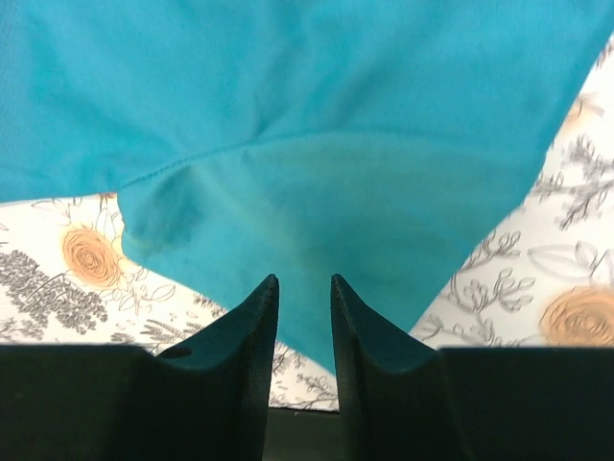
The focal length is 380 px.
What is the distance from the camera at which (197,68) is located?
15.6cm

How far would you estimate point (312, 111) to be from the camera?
15.1cm

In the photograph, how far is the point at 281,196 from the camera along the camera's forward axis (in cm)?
16.9

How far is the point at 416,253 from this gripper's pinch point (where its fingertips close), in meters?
0.053

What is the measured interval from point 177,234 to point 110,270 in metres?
0.061

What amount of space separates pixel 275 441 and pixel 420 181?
7.77 inches

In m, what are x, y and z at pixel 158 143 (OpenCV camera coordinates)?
(-0.068, -0.042, 0.173)

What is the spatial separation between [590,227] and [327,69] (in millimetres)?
118

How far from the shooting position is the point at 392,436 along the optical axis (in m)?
0.055

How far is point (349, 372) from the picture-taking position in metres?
0.082

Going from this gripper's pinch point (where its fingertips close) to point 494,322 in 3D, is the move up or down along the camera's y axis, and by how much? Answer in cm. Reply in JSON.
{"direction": "down", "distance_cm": 2.1}

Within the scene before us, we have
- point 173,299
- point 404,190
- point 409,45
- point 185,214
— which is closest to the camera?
point 409,45

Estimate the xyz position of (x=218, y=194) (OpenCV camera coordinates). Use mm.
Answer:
(-42, -19, 180)

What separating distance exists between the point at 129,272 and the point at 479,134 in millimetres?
194

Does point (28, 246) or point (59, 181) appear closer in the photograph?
point (59, 181)

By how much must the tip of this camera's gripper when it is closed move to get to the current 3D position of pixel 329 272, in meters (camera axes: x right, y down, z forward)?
(0.012, -0.001, 0.032)

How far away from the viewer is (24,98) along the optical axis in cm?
18.3

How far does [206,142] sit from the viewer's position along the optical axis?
0.166 m

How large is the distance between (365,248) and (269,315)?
0.235 feet

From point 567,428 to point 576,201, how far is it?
0.141 m

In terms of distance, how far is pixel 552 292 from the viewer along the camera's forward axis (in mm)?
159

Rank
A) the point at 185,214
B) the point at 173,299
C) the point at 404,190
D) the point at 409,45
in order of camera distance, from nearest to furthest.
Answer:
the point at 409,45 → the point at 404,190 → the point at 185,214 → the point at 173,299

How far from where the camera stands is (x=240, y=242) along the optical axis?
0.188 metres

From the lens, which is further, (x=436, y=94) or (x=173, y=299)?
(x=173, y=299)

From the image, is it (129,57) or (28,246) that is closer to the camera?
(129,57)

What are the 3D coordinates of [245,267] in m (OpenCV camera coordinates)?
(-0.032, 0.017, 0.193)

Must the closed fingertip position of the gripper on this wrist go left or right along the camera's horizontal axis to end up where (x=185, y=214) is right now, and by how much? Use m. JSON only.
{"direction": "left", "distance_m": 0.059}
